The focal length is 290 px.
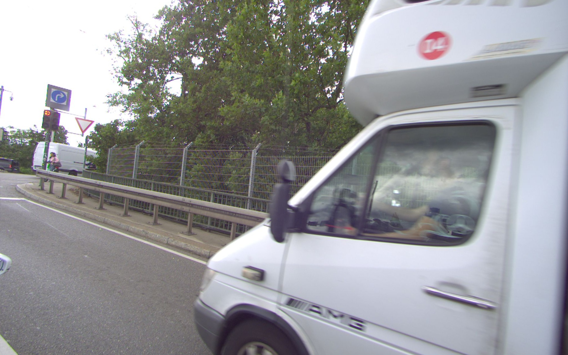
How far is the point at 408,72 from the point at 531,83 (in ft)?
1.77

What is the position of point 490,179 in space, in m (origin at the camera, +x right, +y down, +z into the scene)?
(1.09, -0.03, 1.55)

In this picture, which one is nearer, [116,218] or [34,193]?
[116,218]

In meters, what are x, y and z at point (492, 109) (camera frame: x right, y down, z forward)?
(0.92, -0.32, 1.30)

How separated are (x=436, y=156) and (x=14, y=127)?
6290cm

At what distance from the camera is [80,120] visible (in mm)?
14557

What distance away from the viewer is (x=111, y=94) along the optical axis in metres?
19.5

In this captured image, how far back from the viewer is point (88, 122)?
580 inches

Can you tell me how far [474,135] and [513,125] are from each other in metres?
0.19

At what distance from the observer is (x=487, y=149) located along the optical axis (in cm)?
142

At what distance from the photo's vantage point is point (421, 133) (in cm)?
154

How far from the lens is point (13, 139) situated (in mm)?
46721

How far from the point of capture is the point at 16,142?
152 feet

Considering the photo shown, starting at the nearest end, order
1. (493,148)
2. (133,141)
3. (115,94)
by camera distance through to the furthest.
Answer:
(493,148) → (133,141) → (115,94)

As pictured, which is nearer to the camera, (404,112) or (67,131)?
(404,112)

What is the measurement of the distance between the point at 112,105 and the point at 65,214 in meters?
14.5

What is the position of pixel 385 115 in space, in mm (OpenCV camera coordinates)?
(646, -434, 1879)

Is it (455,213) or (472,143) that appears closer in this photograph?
(472,143)

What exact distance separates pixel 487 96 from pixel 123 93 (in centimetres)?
2290

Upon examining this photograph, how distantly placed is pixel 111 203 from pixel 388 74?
10801 mm

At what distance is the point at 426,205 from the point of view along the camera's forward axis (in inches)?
63.1

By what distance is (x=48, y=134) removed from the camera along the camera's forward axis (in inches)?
1650

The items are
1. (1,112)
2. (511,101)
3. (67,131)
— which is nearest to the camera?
(511,101)
